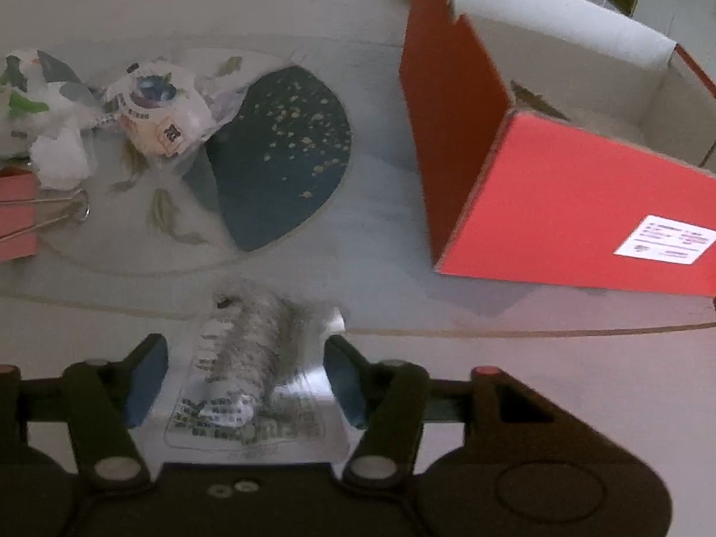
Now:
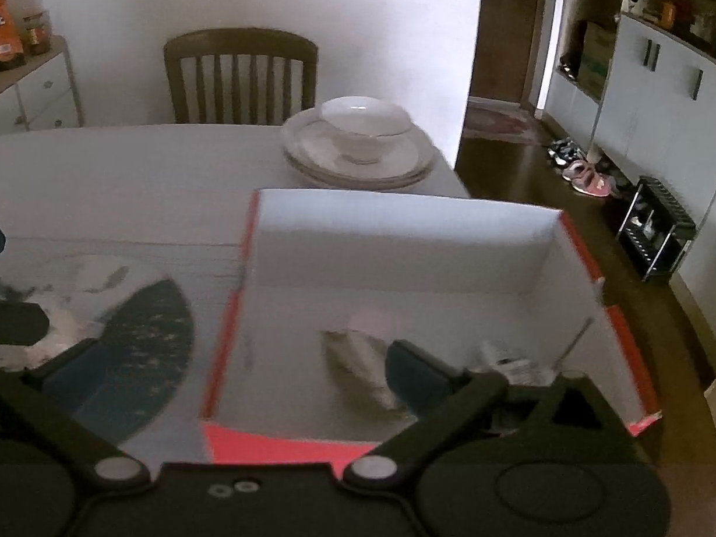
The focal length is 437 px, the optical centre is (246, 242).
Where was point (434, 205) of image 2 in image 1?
[582, 6]
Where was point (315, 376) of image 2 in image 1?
hidden
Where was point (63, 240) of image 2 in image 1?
[147, 41]
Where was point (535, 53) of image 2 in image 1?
out of view
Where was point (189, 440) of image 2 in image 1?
[381, 223]
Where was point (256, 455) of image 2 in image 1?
[543, 184]
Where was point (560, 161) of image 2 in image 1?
hidden
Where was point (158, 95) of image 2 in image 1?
out of view
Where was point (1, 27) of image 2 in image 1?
out of view
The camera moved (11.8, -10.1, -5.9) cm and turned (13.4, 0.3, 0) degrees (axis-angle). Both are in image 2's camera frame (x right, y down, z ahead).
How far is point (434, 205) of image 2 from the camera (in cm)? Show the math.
Match in image 1: (582, 6)
Lens distortion: too large to triangulate
Estimated depth ≈ 33.2 cm
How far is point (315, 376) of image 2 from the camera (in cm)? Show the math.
Match in image 1: hidden, so can't triangulate
Estimated depth ≈ 33.1 cm
